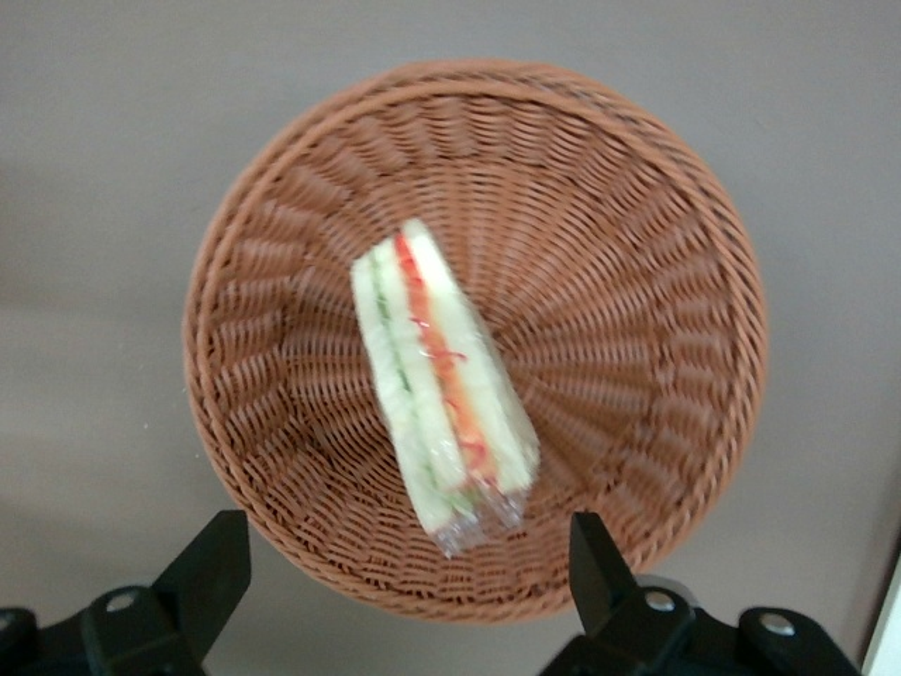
The reddish-brown wicker basket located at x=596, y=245, relative to the gripper: left side or right side? Use a full sentence. Answer: In this image, the reddish-brown wicker basket sits on the gripper's right.
How far should the fingers shift up or down, in the wrist frame, to be in line with the reddish-brown wicker basket? Give it in mm. Use a full sentence. Answer: On the wrist cam picture, the reddish-brown wicker basket is away from where the fingers aim, vertically, by 83 millimetres up.
